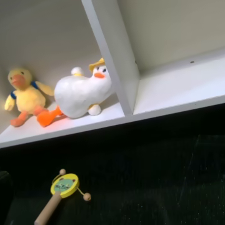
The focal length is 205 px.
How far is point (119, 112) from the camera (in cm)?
33.8
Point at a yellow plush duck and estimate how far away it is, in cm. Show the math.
Position in the image: (24, 94)
Edge pixels: (8, 96), (45, 100)
Size in pixels = sqrt((45 - 8)^2 + (100 - 96)^2) = 37 px
True size: about 8.8 cm
Depth = focal length * true size / size in pixels = 205 * 8.8 / 37 = 48.8 cm
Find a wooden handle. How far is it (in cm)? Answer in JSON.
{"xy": [49, 209], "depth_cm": 31.4}
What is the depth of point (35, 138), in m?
0.383
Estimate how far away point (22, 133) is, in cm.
40.9
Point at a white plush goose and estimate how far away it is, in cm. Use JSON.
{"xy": [80, 92], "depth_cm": 34.4}
